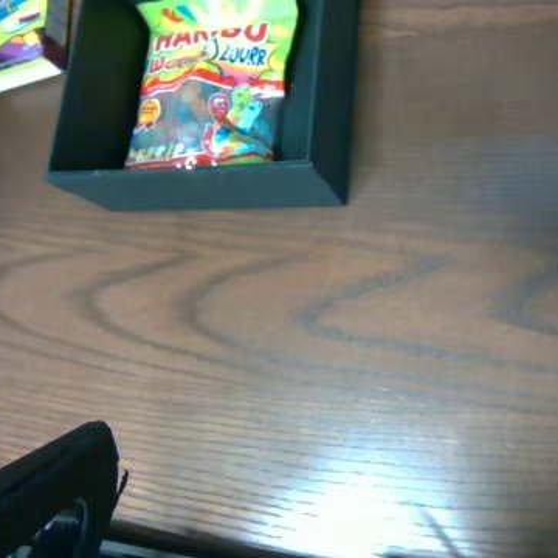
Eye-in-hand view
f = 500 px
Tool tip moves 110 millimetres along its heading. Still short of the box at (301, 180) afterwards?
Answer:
yep
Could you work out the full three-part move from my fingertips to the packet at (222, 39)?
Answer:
107 millimetres to the left, 78 millimetres up and 370 millimetres forward from the fingertips.
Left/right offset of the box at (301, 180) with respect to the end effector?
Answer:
35 millimetres to the left, roughly.
